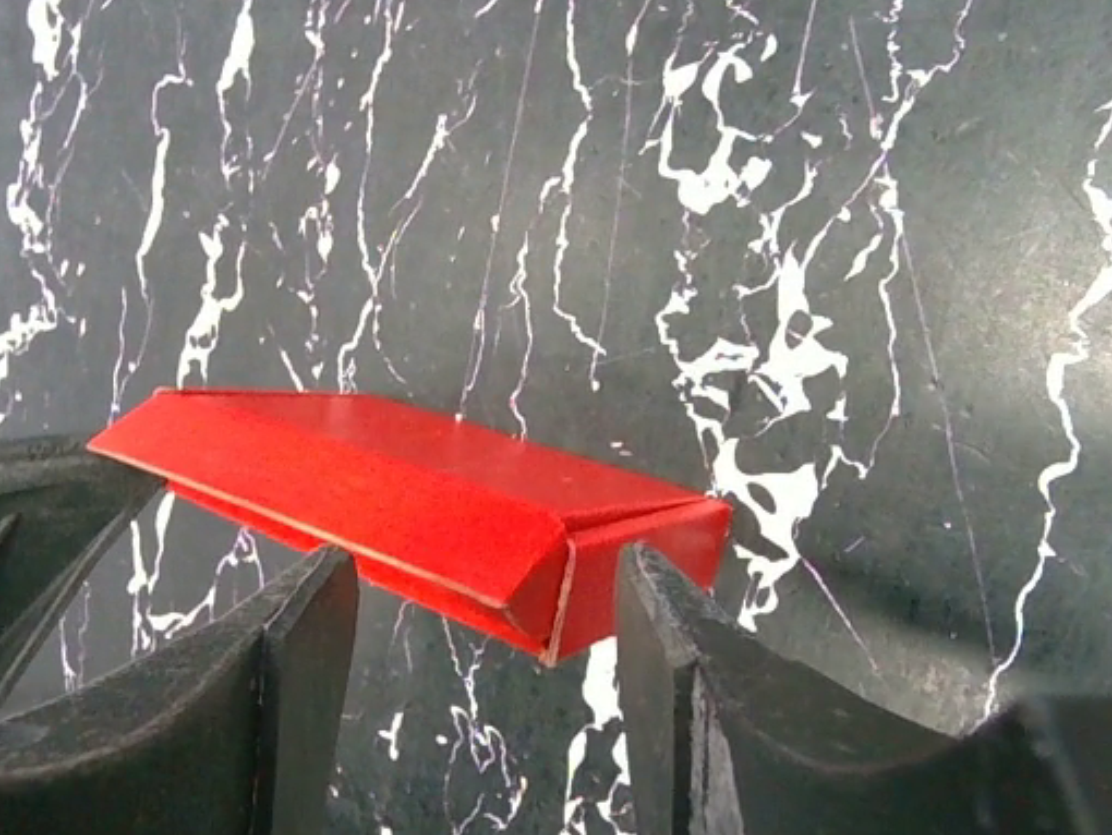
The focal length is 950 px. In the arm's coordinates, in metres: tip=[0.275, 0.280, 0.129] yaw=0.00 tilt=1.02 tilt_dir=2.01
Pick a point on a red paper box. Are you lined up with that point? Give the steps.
Red paper box: at (485, 524)
Going straight down, the gripper lands at: (598, 549)
Gap right in the picture ≈ -0.019 m
Gap up in the picture ≈ 0.004 m
Picture right, in the arm's axes = (cos(yaw), sin(yaw)) = (cos(0.00), sin(0.00)) = (1.000, 0.000)
Picture up, in the arm's axes = (-sin(yaw), cos(yaw)) = (0.000, 1.000)
Move = gap right · picture right + gap up · picture up = -0.019 · (1.000, 0.000) + 0.004 · (0.000, 1.000) = (-0.019, 0.004) m
Target = tip + move = (0.275, 0.280) + (-0.019, 0.004) = (0.256, 0.284) m
Length of the move = √((-0.019)² + 0.004²) = 0.019 m
Lined up (within 0.02 m)? 0.019 < 0.02, so yes
